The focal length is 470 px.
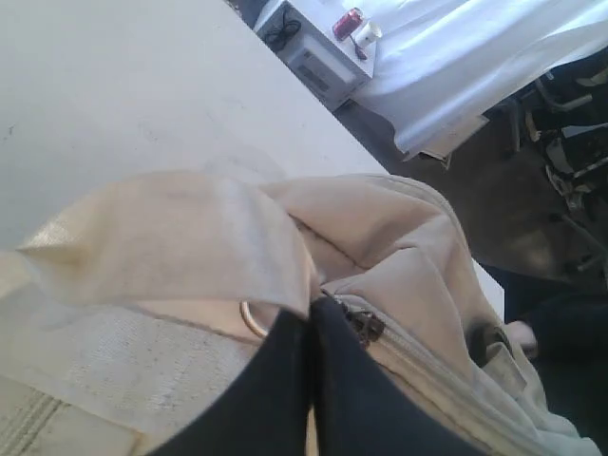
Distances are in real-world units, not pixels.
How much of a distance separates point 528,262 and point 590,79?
1361 mm

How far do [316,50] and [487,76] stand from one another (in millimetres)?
667

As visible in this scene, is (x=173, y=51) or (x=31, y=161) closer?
(x=31, y=161)

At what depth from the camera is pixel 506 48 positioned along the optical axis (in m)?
1.737

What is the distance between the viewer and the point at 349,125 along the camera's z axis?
6.605 feet

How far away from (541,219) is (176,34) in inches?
120.95

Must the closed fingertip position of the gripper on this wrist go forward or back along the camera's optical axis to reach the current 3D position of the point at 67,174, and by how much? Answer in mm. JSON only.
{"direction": "forward", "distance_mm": 175}

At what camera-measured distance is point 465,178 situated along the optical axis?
8.494 feet

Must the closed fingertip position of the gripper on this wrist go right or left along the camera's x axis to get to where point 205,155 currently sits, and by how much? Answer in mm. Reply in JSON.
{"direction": "left", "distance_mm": 80}

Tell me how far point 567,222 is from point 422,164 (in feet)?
5.285

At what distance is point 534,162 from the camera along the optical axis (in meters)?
3.466

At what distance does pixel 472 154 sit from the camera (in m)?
2.809

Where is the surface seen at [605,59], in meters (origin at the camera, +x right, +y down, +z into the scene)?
(1.875, -0.914, 2.926)

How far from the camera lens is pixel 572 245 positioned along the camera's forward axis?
3.174 m

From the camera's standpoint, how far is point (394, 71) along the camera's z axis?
1.883 m

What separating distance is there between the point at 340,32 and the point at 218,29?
56.01 inches

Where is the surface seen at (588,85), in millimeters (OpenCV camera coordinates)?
(1864, -789, 3086)

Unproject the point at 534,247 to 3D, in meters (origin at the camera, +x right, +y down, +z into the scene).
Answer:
(1.347, 0.237, 2.747)

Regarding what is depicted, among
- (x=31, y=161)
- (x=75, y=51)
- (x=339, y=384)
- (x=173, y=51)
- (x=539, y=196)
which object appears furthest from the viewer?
(x=539, y=196)

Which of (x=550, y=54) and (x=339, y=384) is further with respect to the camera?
(x=550, y=54)

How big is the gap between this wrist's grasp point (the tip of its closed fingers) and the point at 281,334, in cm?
2.6

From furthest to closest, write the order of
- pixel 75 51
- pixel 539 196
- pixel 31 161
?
pixel 539 196 > pixel 75 51 > pixel 31 161

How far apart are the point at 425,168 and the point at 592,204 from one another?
2027 millimetres

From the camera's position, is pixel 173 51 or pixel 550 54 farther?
pixel 550 54

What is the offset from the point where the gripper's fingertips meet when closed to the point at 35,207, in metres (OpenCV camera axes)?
(-0.156, -0.031, 0.153)

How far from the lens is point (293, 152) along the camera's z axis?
45.1cm

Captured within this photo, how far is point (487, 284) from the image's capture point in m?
0.594
